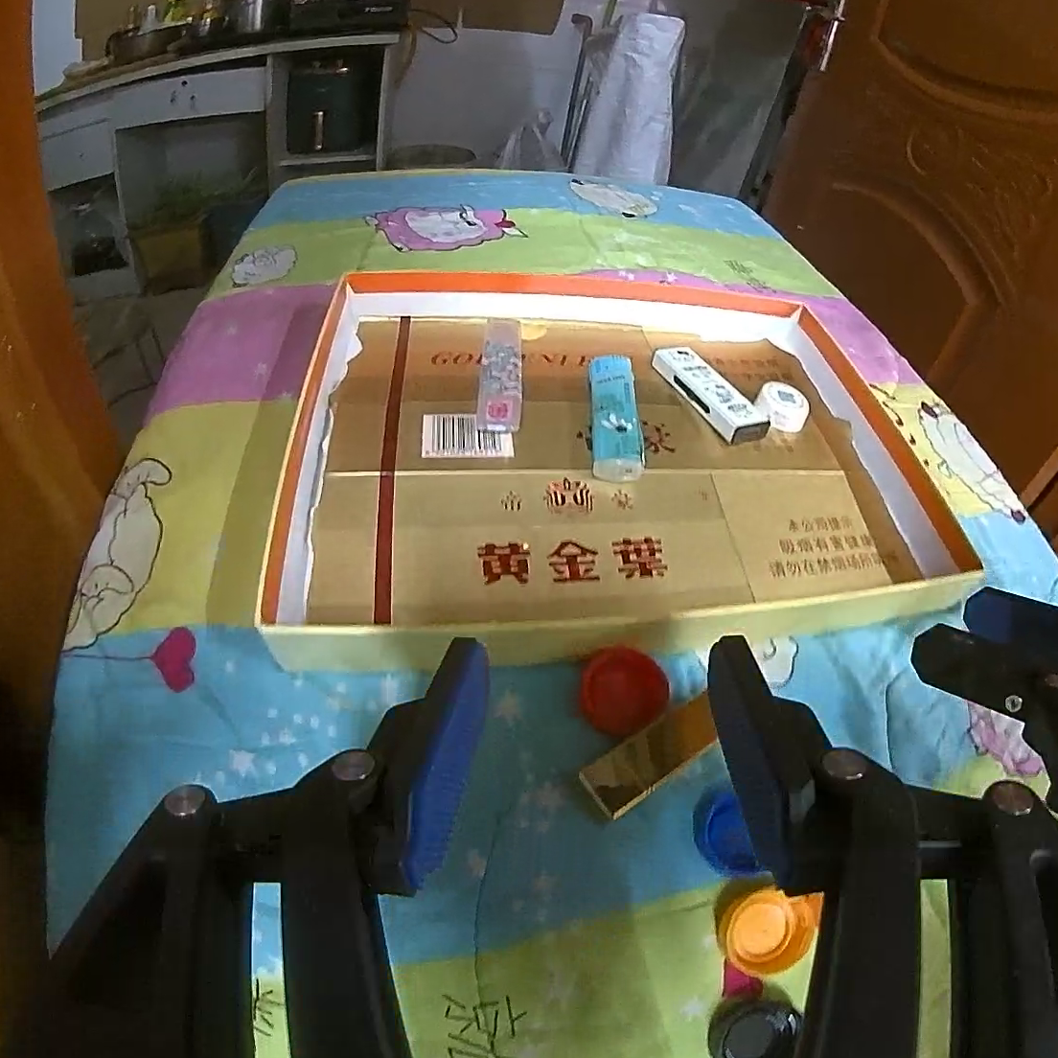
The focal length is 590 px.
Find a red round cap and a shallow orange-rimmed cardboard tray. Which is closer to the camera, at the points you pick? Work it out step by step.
Red round cap: pixel (622, 692), depth ≈ 19.3 cm
Shallow orange-rimmed cardboard tray: pixel (394, 554), depth ≈ 21.9 cm
Compare the depths: 19.3 < 21.9
Answer: red round cap
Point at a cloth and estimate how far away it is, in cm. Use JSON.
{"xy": [559, 943], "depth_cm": 13.9}
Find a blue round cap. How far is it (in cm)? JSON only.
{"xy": [724, 839], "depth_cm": 16.7}
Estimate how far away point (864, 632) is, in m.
0.236
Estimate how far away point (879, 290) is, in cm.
80.3
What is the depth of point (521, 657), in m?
0.193
